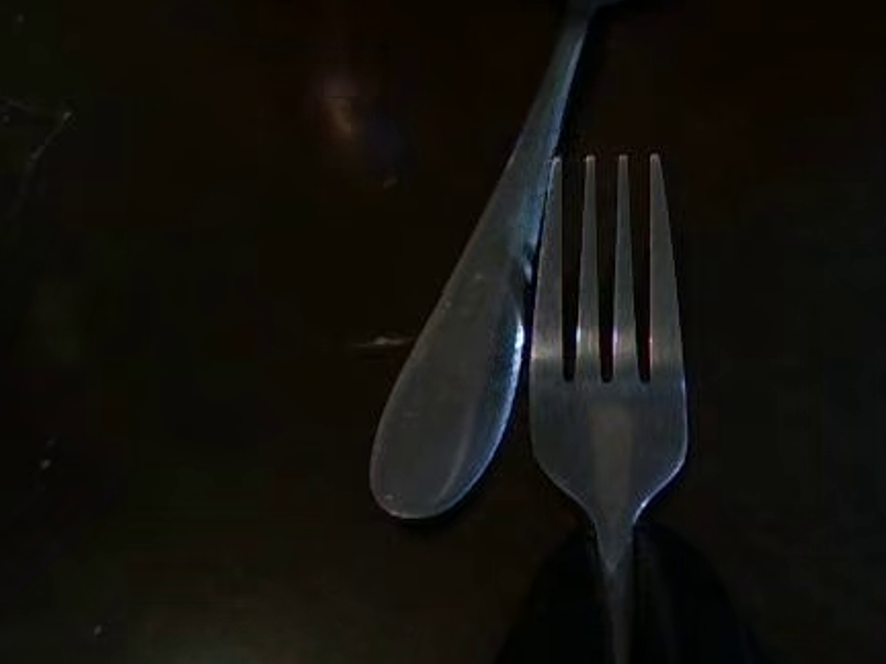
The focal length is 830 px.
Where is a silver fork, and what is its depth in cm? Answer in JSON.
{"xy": [610, 437], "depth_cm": 11.3}
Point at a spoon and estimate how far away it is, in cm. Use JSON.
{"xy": [450, 400], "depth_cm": 11.9}
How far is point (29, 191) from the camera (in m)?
0.144
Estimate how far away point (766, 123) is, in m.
0.128
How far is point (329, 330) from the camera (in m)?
0.125
